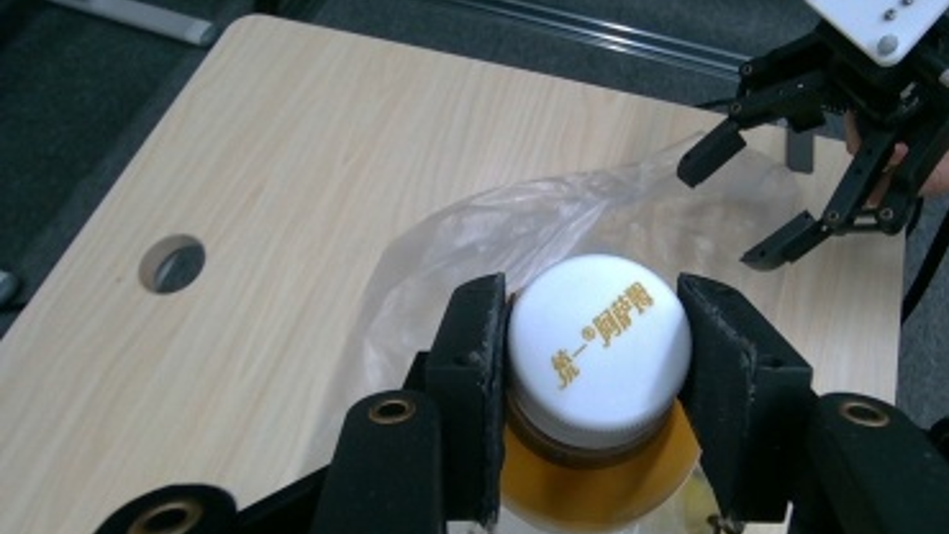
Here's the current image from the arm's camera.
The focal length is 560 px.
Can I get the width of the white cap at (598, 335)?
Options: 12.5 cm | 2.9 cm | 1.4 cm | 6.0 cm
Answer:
2.9 cm
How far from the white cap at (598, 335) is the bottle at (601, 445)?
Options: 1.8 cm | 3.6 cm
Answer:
1.8 cm
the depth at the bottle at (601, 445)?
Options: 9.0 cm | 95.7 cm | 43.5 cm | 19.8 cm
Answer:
9.0 cm
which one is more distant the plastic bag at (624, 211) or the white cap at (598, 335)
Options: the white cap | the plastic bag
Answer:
the plastic bag
